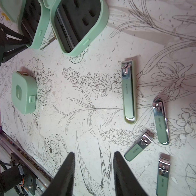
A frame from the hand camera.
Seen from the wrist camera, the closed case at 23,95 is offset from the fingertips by 8 in to the left.
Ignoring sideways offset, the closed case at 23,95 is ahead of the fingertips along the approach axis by 9 in.
